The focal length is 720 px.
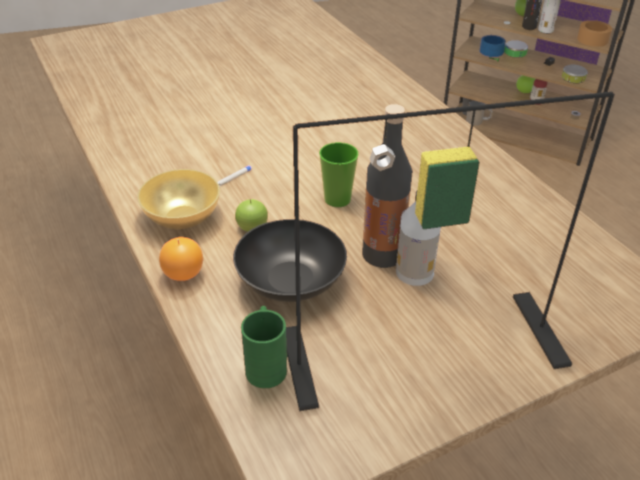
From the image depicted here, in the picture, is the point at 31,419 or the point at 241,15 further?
the point at 241,15

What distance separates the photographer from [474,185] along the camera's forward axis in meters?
0.906

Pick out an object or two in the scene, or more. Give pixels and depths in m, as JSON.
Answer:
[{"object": "bottle", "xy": [386, 198], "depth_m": 1.193}, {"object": "mug", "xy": [265, 355], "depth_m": 1.040}]

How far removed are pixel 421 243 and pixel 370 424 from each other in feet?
1.039

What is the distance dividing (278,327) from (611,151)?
7.128 feet

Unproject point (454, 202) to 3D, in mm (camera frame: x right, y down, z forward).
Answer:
(170, -47, 917)

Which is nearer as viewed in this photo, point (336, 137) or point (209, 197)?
point (209, 197)

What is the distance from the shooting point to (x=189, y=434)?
1833mm

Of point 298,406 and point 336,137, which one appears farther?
point 336,137

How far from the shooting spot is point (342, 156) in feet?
4.643

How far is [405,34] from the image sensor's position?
361.3 cm

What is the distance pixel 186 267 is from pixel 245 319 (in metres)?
0.215

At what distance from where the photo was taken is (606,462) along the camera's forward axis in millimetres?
1781

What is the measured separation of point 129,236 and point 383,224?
48.1 cm

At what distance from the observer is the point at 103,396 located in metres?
1.920

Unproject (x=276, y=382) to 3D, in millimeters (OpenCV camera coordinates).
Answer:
(-65, 214, 1087)

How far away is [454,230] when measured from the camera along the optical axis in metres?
1.375

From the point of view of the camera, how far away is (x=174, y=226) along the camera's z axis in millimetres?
1327
